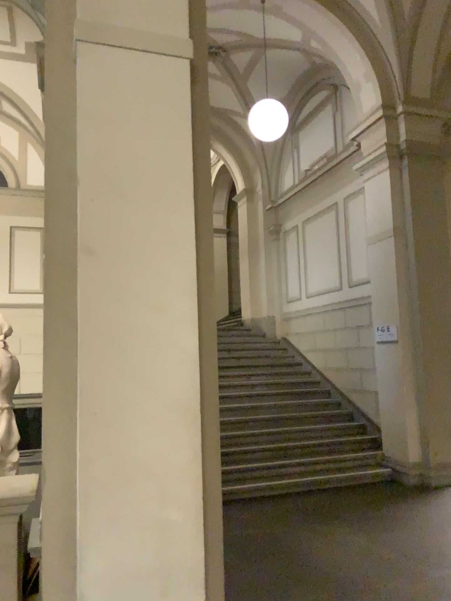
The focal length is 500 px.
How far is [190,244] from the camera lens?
7.87 feet

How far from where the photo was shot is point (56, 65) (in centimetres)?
243

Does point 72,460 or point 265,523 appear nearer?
point 72,460

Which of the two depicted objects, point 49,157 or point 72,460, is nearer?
point 72,460

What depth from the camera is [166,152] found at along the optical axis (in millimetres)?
2424

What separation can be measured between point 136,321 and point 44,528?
1.00m

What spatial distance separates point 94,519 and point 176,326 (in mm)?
901

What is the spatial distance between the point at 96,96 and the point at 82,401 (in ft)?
4.67

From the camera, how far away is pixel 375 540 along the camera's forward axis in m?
4.13

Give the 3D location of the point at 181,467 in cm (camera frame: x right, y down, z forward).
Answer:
(-21, 77, 227)

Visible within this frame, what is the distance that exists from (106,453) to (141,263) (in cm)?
87

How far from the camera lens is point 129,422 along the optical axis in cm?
223

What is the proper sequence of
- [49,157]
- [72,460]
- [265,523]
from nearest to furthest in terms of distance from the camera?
[72,460]
[49,157]
[265,523]

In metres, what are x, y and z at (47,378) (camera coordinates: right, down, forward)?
(-0.84, 0.37, 2.32)

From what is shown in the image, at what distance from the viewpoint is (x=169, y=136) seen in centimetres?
244

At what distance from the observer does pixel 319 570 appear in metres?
3.68

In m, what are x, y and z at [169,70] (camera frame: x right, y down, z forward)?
(-0.29, -1.14, 2.48)

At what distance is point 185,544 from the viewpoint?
2.24 metres

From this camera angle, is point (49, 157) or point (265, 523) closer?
point (49, 157)

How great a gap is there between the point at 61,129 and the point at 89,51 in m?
0.39

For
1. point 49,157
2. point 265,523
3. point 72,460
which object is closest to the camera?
point 72,460

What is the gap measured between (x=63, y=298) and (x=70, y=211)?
422mm

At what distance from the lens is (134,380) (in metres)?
2.26
